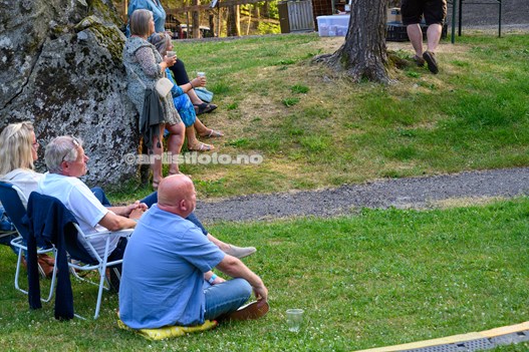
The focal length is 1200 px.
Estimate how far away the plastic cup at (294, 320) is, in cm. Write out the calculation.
Opposite edges: (294, 308), (294, 332)
True span ≈ 13.0 cm
Span in pixels = 332 - 308 = 24 px
Depth = focal length * true span / span in pixels = 1200 * 13.0 / 24 = 650.0 cm
